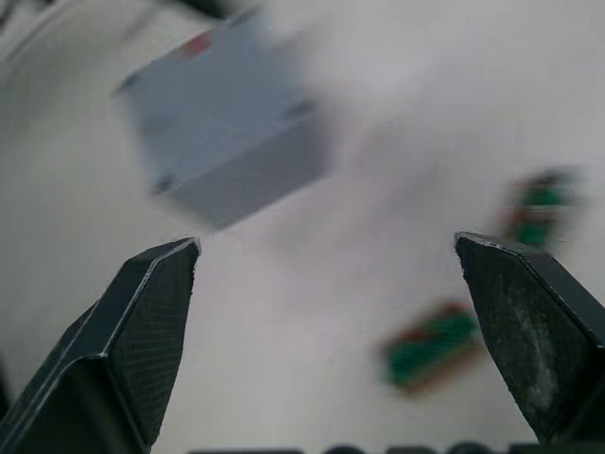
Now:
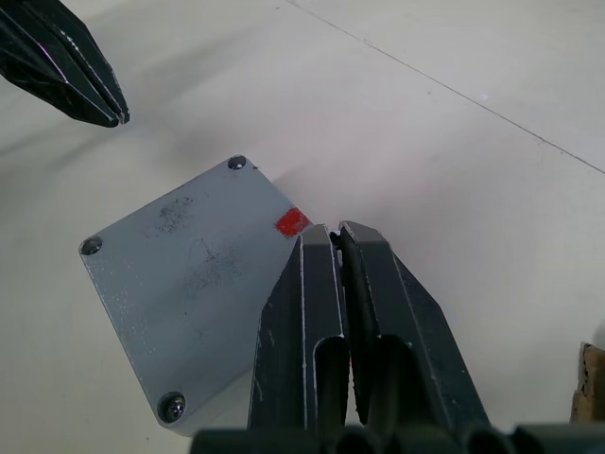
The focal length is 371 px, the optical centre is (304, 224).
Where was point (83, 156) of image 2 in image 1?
[129, 40]
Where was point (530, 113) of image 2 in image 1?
out of view
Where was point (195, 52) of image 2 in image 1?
out of view
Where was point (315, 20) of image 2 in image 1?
out of view
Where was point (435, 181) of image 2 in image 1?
[448, 48]
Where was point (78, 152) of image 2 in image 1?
[124, 37]
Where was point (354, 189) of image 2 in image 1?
[371, 60]
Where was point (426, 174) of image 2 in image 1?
[441, 41]
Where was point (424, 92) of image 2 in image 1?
out of view
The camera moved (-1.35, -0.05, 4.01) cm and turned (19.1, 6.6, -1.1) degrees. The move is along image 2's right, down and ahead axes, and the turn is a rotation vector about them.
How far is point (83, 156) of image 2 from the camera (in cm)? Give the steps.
In image 1: (129, 40)
Lens distortion: small
Corrected for the turn = (129, 40) rotated by (-19.1, -6.6, 1.1) degrees = (97, 167)
Disparity in x = 97 - 83 = 14 px
Pixels from centre = 97 - 304 = -207 px
Depth = (focal length · move right - pixels from centre · move ahead) / disparity = (371 · (-1.35) - (-207) · 4.01) / 14 = (-500.85 - (-830.07)) / 14 = 329.22 / 14 = 23.5 cm
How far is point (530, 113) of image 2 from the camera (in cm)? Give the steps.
In image 1: out of view, so can't triangulate
Depth ≈ 22.8 cm
